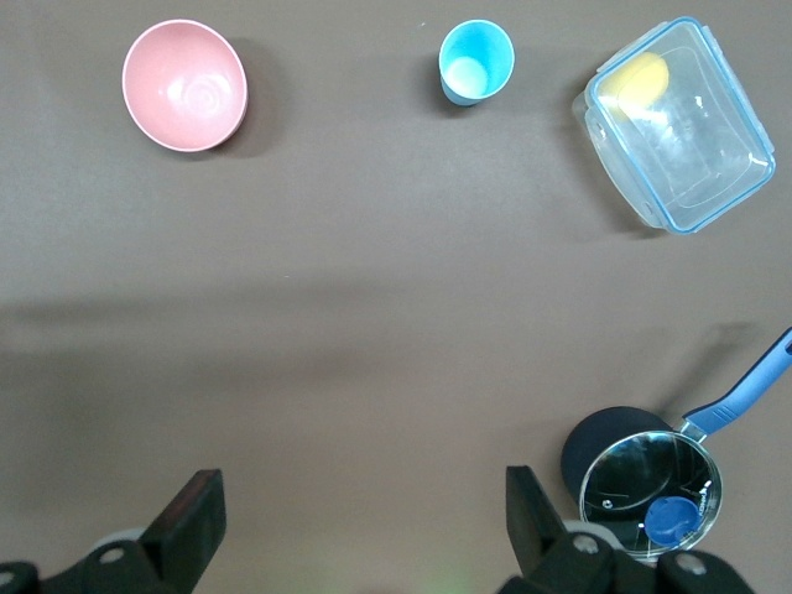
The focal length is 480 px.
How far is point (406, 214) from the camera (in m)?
0.593
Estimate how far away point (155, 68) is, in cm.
54.1
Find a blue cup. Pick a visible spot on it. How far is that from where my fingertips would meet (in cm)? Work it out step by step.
Where the fingertips would meet: pixel (367, 473), depth ≈ 16.4 cm
Blue cup: pixel (477, 52), depth ≈ 54.9 cm
Ahead = object depth - fingertip depth = 54.9 - 16.4 = 38.5 cm
Right of the fingertips ≈ 10.1 cm
Down from the fingertips ≈ -34.4 cm
Straight-line distance = √(ahead² + right² + down²) = √(38.5² + 10.1² + (-34.4)²) = 52.6 cm
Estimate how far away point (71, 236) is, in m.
0.597
